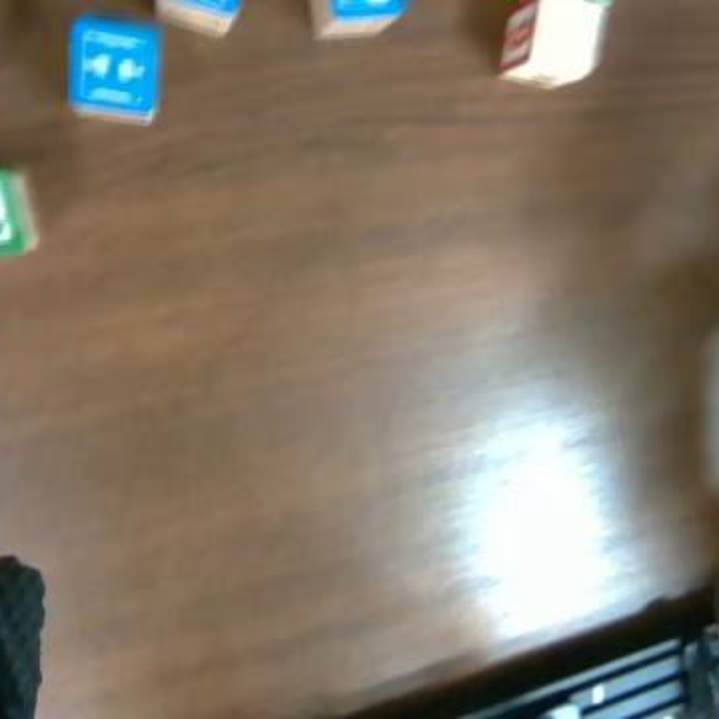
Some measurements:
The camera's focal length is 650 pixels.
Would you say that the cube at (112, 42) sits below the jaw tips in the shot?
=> no
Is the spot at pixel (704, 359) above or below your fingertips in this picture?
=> above
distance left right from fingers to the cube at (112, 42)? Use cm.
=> 9.2cm left
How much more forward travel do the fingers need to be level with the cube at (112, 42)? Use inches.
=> roughly 7.7in
